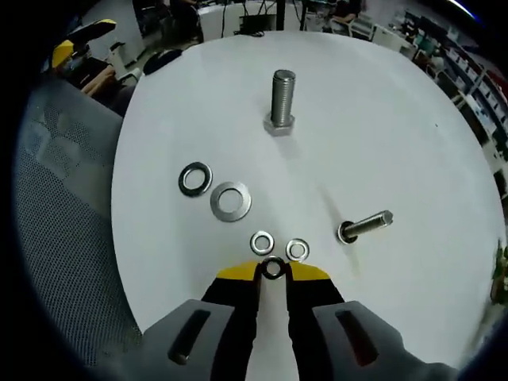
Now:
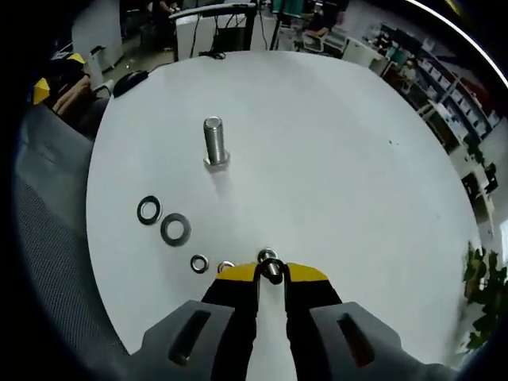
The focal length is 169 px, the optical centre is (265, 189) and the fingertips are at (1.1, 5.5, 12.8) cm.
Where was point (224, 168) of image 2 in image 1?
[288, 132]
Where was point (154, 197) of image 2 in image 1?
[201, 163]
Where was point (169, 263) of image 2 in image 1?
[220, 243]
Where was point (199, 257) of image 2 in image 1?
[262, 235]
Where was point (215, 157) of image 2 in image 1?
[279, 118]
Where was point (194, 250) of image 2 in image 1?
[255, 227]
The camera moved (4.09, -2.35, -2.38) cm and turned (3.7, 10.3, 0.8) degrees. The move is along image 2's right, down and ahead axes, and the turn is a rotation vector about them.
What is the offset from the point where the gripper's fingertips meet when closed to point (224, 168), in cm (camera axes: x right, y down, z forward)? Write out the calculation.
Match in image 1: (288, 132)
Lens distortion: small
Corrected for the turn = (288, 132) rotated by (-3.7, -10.3, -0.8) degrees = (257, 144)
Disparity in x = 257 - 224 = 33 px
Pixels from centre = 257 - 265 = -8 px
Depth = (focal length * move right - pixels from centre * move ahead) / disparity = (169 * 4.09 - (-8) * (-2.38)) / 33 = (691.21 - 19.04) / 33 = 672.17 / 33 = 20.4 cm
Right of the camera ≈ -5.1 cm
Down from the camera ≈ -2.6 cm
From the fingertips = (right, down, depth) - fingertips = (-5.1, -2.6, 20.4) - (1.1, 5.5, 12.8) = (-6.2, -8.1, 7.6) cm
Between the fingers? no
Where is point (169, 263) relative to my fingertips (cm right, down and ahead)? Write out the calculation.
Match in image 1: (220, 243)
Lens distortion: too large to triangulate
Depth by eye ≈ 14.2 cm
Right of the camera ≈ -9.9 cm
Down from the camera ≈ 7.6 cm
From the fingertips = (right, down, depth) - fingertips = (-9.9, 7.6, 14.2) - (1.1, 5.5, 12.8) = (-11.0, 2.1, 1.4) cm
Between the fingers? no
